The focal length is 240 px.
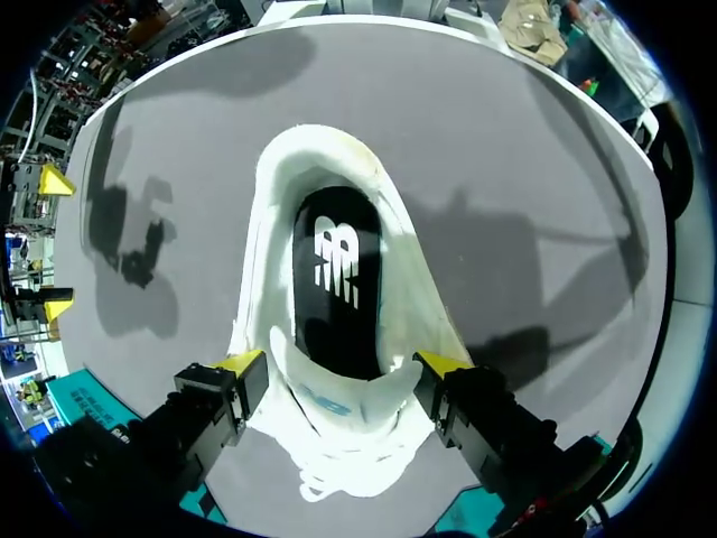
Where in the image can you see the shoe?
(342, 398)

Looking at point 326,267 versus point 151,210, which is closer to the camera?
point 326,267

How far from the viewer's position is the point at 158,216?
0.663 feet

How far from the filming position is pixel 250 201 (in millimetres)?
195

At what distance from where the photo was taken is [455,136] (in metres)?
0.183

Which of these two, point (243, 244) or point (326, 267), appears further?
point (243, 244)

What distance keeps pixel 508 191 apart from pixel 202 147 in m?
0.318

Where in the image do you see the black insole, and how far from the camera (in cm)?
(336,280), 15.4 cm

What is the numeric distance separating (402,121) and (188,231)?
0.772ft

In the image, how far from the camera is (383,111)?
18.6 cm

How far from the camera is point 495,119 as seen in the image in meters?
0.179

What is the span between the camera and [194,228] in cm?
19.9

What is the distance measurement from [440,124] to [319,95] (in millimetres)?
122

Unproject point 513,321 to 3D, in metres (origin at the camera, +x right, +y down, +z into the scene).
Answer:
(0.156, 0.050, 0.184)

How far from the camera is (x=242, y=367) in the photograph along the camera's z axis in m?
0.080

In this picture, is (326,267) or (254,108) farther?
(254,108)

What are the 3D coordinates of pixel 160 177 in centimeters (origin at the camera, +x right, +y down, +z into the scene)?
(-22.8, -10.9, 20.1)

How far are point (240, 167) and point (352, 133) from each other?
0.110 m

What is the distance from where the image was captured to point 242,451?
0.204 m
